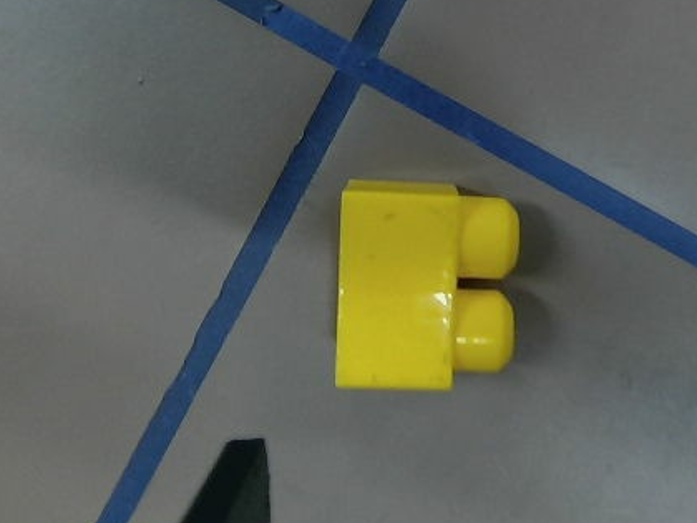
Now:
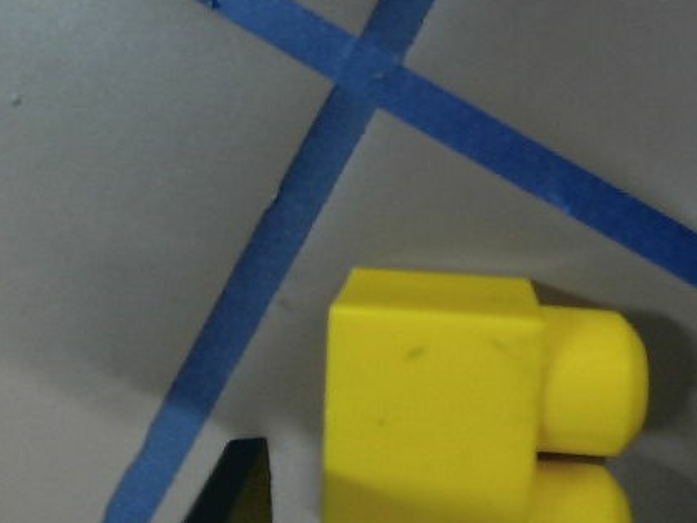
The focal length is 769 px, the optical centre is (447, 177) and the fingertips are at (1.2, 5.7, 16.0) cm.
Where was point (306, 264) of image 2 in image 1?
[320, 179]
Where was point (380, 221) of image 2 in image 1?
[365, 151]
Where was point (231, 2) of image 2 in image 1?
[274, 21]
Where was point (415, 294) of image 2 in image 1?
[388, 188]
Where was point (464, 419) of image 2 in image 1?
[416, 253]
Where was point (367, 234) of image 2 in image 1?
[357, 160]
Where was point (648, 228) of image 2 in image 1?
[524, 152]
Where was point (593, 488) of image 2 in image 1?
[491, 298]
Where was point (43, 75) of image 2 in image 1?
[158, 66]
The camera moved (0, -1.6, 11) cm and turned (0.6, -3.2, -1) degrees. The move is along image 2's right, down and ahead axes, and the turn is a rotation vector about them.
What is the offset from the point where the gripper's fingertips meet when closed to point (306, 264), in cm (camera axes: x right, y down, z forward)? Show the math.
In image 1: (320, 179)
Lens distortion: small
Corrected for the turn = (320, 179) rotated by (-0.6, 3.2, 1) degrees = (364, 185)
Shift in y = 185 - 264 = -79 px
Pixels from centre = 185 - 177 = 8 px
Depth = (focal length × move down - pixels from centre × move ahead) / shift = (769 × (-1.6) - 8 × 11) / (-79) = (-1230.4 - 88) / (-79) = -1318.4 / (-79) = 16.7 cm
Right of the camera = (x - centre x) × depth / focal length = (306 - 447) × 16.7 / 769 = -3.1 cm
Down from the camera = (y - centre y) × depth / focal length = (264 - 177) × 16.7 / 769 = 1.9 cm
Offset = (right, down, depth) - fingertips = (-3.1, 1.9, 16.7) - (1.2, 5.7, 16.0) = (-4.3, -3.8, 0.7) cm
Would the fingertips close on that exact spot? no
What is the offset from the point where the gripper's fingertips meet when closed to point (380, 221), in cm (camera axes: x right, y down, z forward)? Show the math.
In image 1: (365, 151)
Lens distortion: small
Corrected for the turn = (365, 151) rotated by (-0.6, 3.2, 1) degrees = (409, 158)
Shift in y = 158 - 221 = -63 px
Pixels from centre = 158 - 177 = -19 px
Depth = (focal length × move down - pixels from centre × move ahead) / shift = (769 × (-1.6) - (-19) × 11) / (-63) = (-1230.4 - (-209)) / (-63) = -1021.4 / (-63) = 16.2 cm
Right of the camera = (x - centre x) × depth / focal length = (380 - 447) × 16.2 / 769 = -1.4 cm
Down from the camera = (y - centre y) × depth / focal length = (221 - 177) × 16.2 / 769 = 0.9 cm
Offset = (right, down, depth) - fingertips = (-1.4, 0.9, 16.2) - (1.2, 5.7, 16.0) = (-2.6, -4.8, 0.2) cm
Would the fingertips close on that exact spot? no
